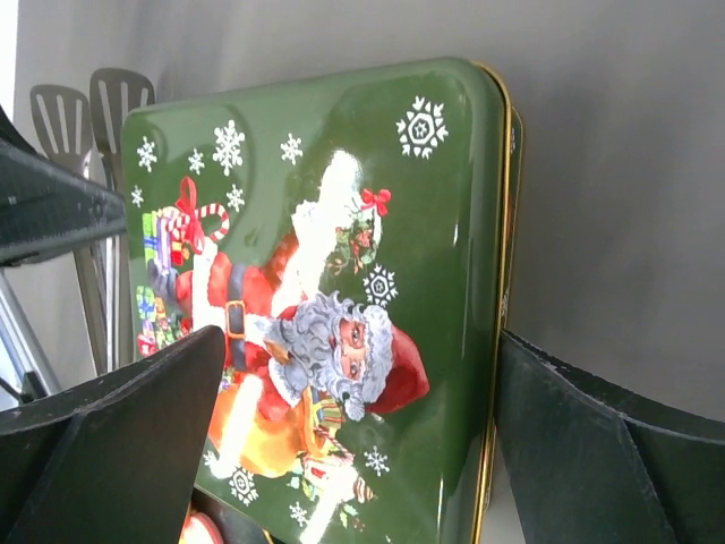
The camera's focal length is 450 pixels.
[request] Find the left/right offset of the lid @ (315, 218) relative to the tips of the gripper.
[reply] 0.4 in left
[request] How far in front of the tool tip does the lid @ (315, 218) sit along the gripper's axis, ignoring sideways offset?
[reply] 1.0 in
